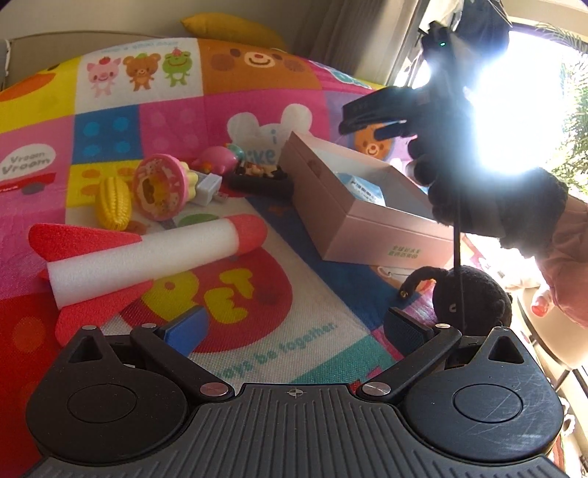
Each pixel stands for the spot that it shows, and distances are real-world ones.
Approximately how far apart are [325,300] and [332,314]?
14 mm

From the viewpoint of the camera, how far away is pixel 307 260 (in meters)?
0.25

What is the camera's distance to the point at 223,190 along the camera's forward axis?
0.30 meters

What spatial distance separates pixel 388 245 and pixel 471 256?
37.4 cm

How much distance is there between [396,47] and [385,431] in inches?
32.62

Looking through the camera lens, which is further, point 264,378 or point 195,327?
point 264,378

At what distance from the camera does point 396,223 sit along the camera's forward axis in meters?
0.26

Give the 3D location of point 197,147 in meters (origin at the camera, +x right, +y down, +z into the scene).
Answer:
(-0.134, -0.131, 0.345)

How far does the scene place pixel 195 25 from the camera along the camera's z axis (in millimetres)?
670

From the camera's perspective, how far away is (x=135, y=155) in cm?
28.9

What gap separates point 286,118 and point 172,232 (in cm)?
30.0

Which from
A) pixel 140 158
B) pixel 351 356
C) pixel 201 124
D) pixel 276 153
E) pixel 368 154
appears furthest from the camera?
pixel 368 154

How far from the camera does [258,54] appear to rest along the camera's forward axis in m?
0.37

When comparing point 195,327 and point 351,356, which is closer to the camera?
point 195,327

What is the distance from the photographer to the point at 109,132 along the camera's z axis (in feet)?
0.91

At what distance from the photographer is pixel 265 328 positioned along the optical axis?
6.64 inches

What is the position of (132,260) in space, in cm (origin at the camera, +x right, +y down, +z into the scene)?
(-9.2, 1.0, 13.6)

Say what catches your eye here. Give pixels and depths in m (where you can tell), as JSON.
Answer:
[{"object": "pink round stamp toy", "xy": [160, 186], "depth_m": 0.201}, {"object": "open pink cardboard box", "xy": [368, 224], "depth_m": 0.245}, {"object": "black plush toy", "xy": [474, 294]}, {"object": "small white charger", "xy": [210, 189], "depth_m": 0.254}, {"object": "yellow plastic corn cob", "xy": [114, 208], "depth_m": 0.166}, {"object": "brightly printed cartoon play mat", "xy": [235, 96], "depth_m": 0.359}]
